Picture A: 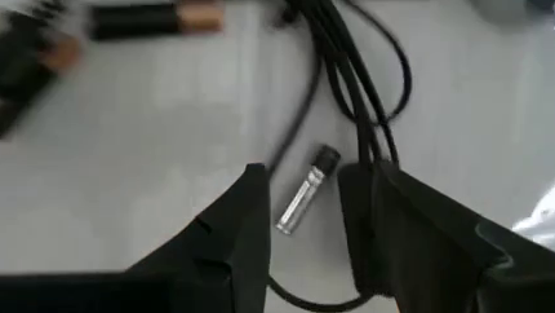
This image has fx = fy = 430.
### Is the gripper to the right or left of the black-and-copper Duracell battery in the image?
right

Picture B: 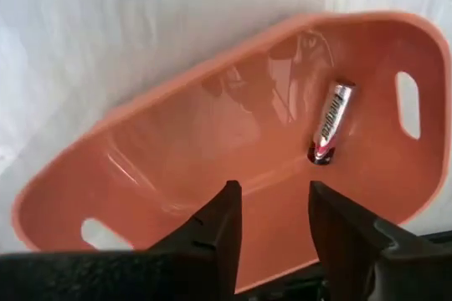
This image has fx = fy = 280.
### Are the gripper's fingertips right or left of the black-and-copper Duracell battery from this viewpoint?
left

